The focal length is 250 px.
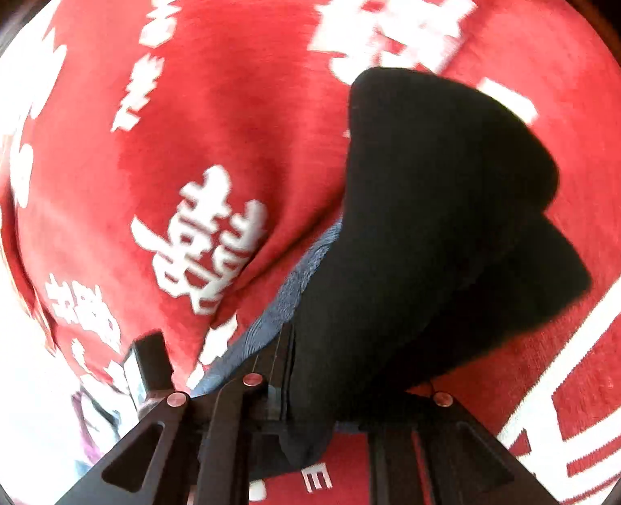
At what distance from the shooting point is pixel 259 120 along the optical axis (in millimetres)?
220

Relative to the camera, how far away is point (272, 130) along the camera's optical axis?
0.226m

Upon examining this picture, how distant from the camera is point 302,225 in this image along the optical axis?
0.885 feet

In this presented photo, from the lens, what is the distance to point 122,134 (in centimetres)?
20.9

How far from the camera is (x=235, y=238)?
0.938ft

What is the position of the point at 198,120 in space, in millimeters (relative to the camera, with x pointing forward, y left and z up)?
(214, 114, 138)

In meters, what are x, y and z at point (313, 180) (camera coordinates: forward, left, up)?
(0.238, -0.003, 0.070)

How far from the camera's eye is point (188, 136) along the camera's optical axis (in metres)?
0.223

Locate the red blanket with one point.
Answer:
(233, 114)

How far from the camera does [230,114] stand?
21.3 centimetres

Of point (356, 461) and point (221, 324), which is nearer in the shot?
point (356, 461)

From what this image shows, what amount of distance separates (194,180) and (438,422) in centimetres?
28.9

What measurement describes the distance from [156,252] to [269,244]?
15.6cm

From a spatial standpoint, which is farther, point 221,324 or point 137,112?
point 221,324

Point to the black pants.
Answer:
[435, 235]

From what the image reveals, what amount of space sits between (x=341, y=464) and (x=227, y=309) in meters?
0.277

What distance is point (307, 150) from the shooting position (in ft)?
0.746

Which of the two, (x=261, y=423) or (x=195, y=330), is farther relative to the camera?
(x=195, y=330)

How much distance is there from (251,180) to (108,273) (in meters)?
0.301
